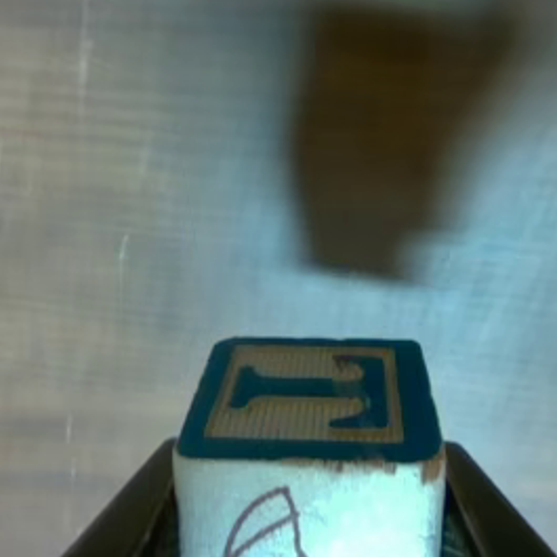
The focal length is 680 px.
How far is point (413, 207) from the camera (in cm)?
10.8
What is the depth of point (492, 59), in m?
0.092
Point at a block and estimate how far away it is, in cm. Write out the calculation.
Pixel: (307, 450)
Edge pixels: (175, 475), (444, 475)
Span in the image = 444 − 175 = 269 px
Real span ≈ 3.0 cm
Depth = focal length × real span ÷ span in the image = 680 × 3.0 ÷ 269 = 7.6 cm
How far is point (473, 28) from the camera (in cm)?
9.0
